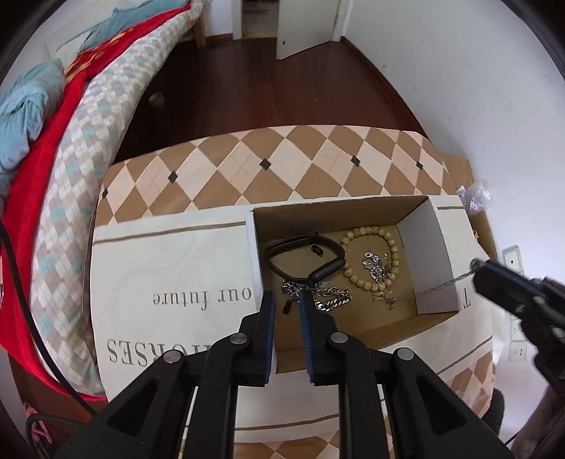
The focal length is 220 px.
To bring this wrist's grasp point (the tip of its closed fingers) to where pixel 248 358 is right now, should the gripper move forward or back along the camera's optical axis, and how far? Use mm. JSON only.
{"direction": "back", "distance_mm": 58}

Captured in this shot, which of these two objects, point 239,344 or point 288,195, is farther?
point 288,195

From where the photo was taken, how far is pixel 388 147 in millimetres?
286

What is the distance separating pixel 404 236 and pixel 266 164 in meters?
0.191

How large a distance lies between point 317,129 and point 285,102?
824 mm

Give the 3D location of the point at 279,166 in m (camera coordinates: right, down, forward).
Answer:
(-0.006, -0.090, 0.257)

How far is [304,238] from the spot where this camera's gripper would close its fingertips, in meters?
0.089

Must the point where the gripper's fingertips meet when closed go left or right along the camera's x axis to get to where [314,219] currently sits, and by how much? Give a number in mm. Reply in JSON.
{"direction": "right", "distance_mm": 27}

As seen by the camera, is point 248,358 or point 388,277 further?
point 388,277

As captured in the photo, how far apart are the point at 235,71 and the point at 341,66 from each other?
73.3 centimetres

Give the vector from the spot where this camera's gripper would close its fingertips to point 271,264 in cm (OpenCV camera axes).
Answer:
(-1.2, -1.0, 8.0)

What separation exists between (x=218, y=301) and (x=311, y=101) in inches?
42.31

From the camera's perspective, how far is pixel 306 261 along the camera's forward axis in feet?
0.728

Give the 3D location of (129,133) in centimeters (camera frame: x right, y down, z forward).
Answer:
(-81.1, -55.4, 82.0)

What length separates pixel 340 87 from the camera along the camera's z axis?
101.2cm

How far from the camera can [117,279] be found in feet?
0.655

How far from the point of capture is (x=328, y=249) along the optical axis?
0.746ft

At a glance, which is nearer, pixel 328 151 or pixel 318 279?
pixel 318 279

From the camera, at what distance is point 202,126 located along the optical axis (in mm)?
841

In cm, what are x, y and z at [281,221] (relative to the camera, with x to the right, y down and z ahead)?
(-0.2, -1.6, 18.3)

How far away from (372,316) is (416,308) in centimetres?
6.3

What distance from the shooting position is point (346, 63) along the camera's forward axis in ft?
3.764

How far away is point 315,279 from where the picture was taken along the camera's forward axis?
186 mm

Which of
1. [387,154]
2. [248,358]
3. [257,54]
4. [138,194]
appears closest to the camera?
[248,358]

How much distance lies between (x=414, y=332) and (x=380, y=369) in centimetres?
11.6

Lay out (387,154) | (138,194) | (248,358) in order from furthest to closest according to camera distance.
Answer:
(387,154) → (138,194) → (248,358)

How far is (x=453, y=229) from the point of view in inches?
9.95
